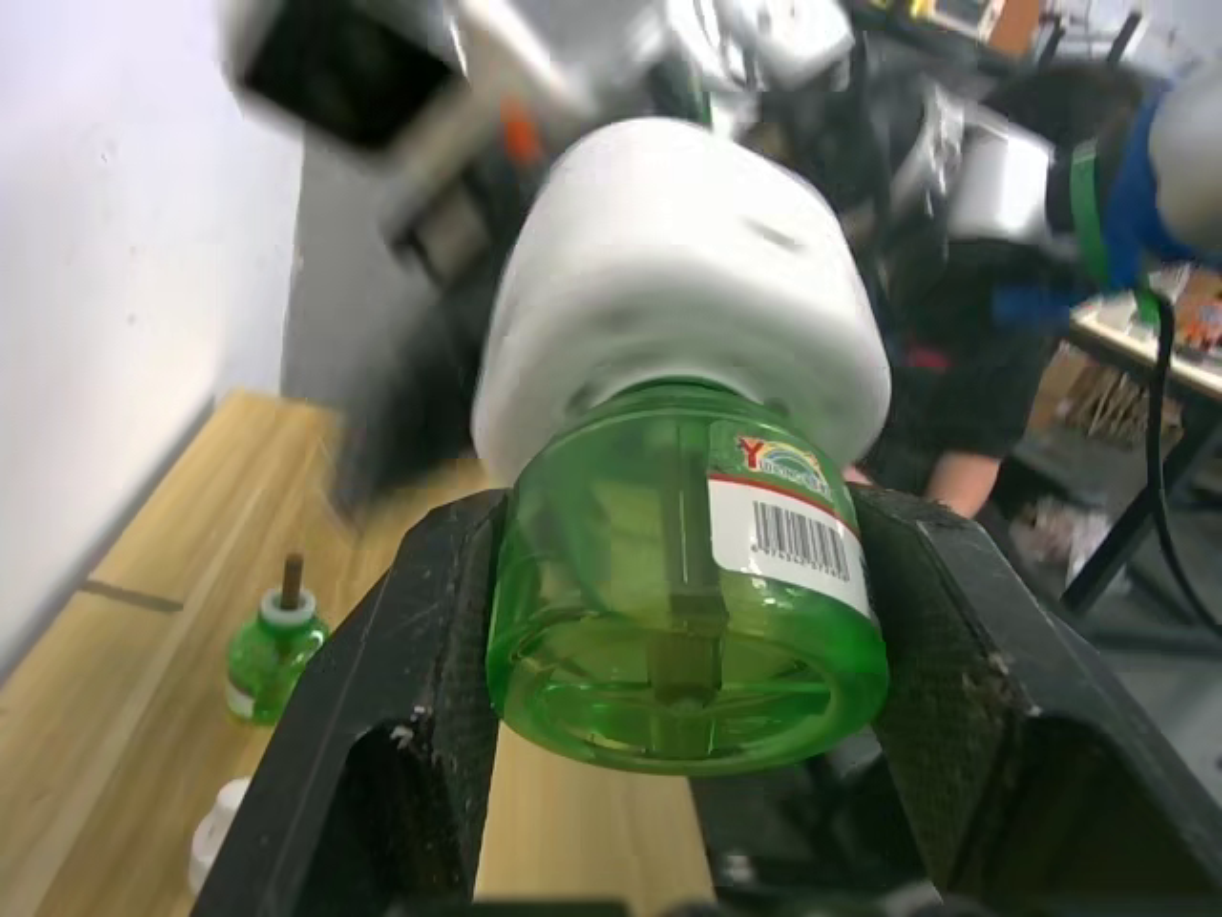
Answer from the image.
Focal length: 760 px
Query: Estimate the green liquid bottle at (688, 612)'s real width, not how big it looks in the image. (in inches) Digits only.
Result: 1.4
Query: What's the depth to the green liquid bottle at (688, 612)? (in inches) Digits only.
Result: 2.5
